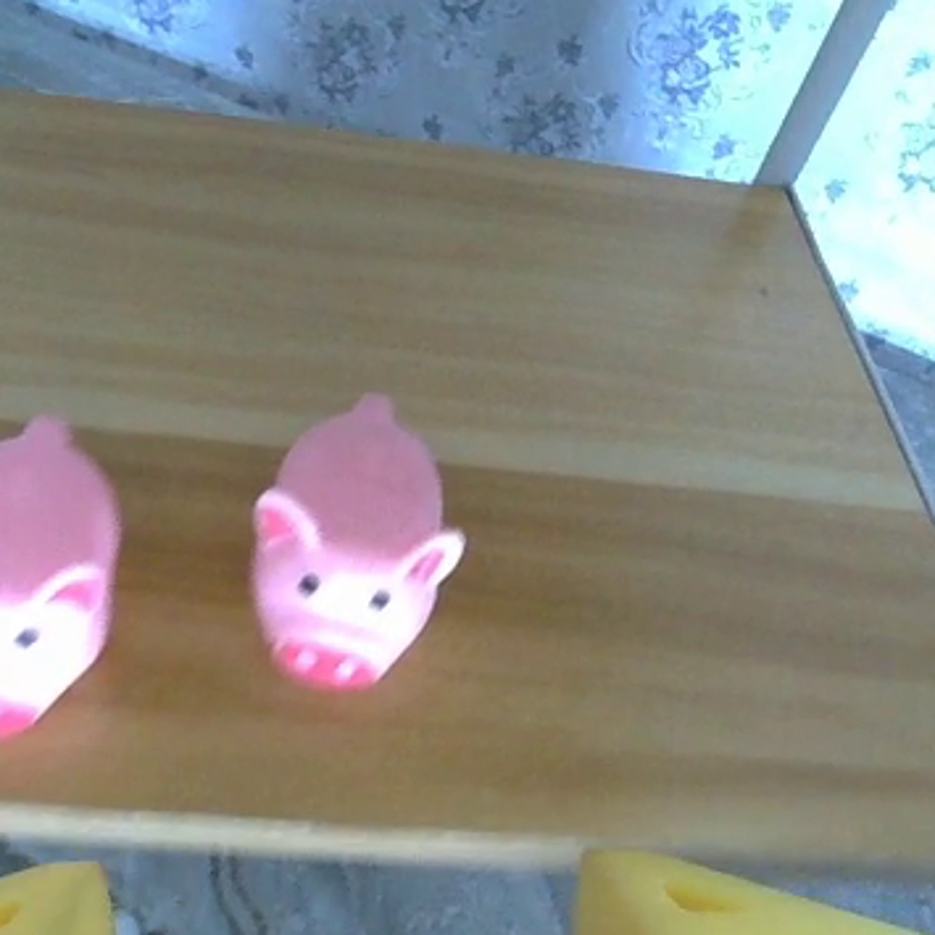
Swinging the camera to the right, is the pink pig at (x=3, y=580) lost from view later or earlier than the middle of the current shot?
Earlier
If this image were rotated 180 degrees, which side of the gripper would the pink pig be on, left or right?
Right
